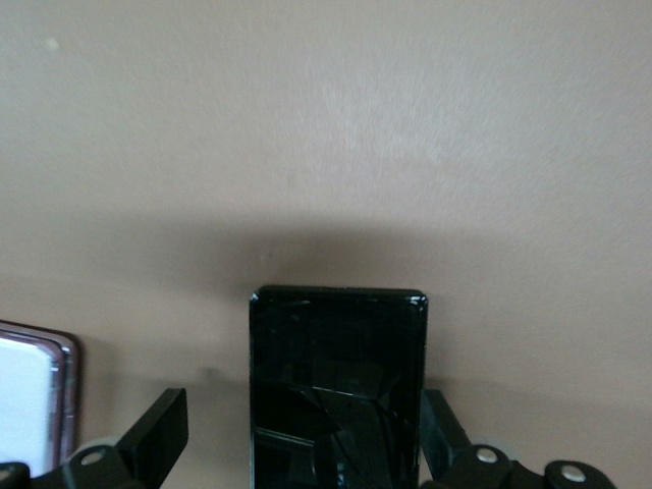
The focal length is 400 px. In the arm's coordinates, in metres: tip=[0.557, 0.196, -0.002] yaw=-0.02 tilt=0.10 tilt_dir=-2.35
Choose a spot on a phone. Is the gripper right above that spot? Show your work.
Phone: pixel (338, 354)
Going straight down, the gripper lands at: (304, 398)
Offset right in the image: about 0.016 m
Offset up in the image: about 0.022 m
Image right, in the arm's axes = (cos(yaw), sin(yaw)) = (cos(-0.02), sin(-0.02)) = (1.000, -0.020)
Image up, in the arm's axes = (-sin(yaw), cos(yaw)) = (0.020, 1.000)
Move = offset right * image right + offset up * image up = 0.016 * (1.000, -0.020) + 0.022 * (0.020, 1.000) = (0.016, 0.022) m
Goal = tip + move = (0.557, 0.196) + (0.016, 0.022) = (0.573, 0.218) m
Length of the move = sqrt(0.016^2 + 0.022^2) = 0.027 m
Lined up (within 0.02 m)? 0.027 >= 0.02, so no
